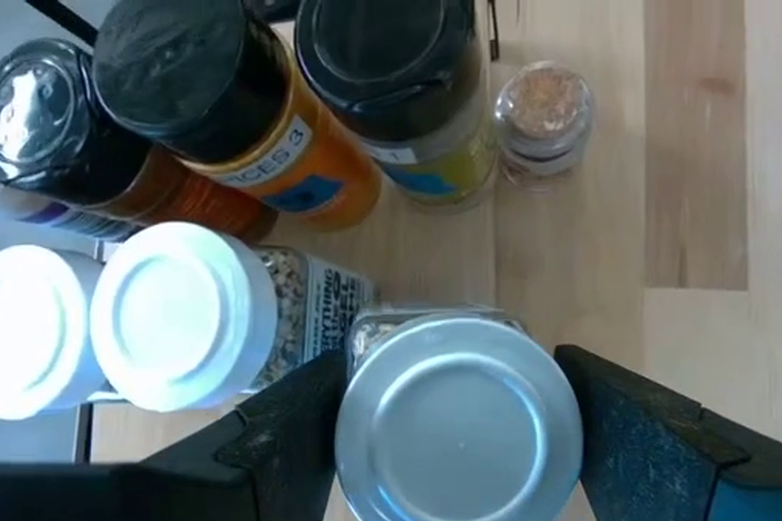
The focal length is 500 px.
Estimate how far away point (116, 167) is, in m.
0.145
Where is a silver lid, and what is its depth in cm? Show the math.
Position in the image: (460, 432)
Opposite edges: (335, 430), (583, 430)
Apparent size = 583 - 335 = 248 px
Physical size ≈ 4.4 cm
Depth = focal length · physical size / apparent size = 500 · 4.4 / 248 = 8.9 cm
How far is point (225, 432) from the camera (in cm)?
6.7
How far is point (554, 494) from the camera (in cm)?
8.9
